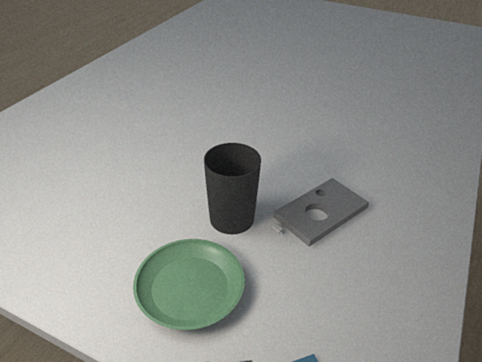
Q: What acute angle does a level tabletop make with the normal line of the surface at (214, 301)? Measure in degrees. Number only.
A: 90
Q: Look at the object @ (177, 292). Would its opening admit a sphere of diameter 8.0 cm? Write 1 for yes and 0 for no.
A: 1
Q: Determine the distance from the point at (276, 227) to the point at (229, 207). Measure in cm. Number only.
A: 10.1
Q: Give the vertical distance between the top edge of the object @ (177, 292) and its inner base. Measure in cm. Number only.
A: 1.7
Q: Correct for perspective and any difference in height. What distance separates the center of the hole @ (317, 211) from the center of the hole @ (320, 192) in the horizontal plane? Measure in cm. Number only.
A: 5.2
